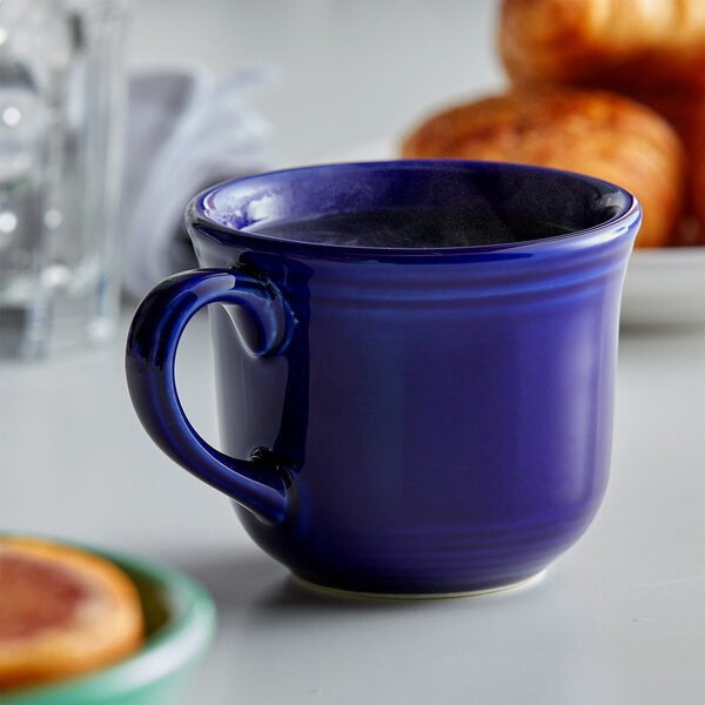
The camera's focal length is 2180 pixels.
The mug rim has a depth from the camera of 44.5 centimeters.
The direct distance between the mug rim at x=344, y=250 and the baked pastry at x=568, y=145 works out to 31.1 centimeters.
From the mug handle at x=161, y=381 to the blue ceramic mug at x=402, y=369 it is 5.0 centimeters.
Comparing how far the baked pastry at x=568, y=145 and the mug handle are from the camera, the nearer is the mug handle.
